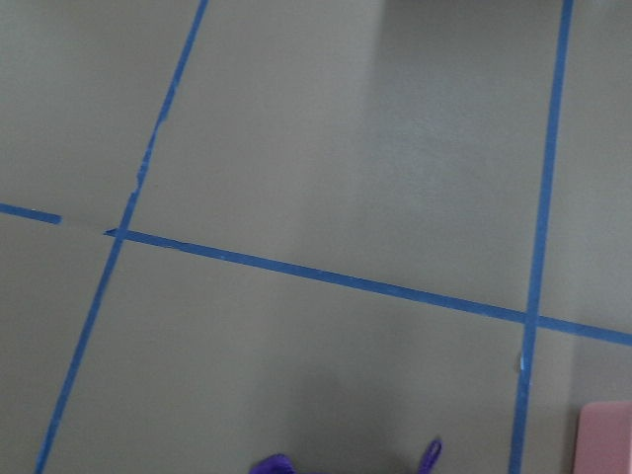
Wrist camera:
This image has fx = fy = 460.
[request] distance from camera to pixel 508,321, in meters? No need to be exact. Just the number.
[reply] 0.39
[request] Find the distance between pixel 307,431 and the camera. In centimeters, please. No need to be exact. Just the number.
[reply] 39
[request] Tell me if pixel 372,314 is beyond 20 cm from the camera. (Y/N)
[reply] Y
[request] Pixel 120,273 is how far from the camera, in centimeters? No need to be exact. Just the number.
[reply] 45
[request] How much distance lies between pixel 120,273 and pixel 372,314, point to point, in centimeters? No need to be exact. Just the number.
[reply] 25
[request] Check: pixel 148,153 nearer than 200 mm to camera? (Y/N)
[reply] N
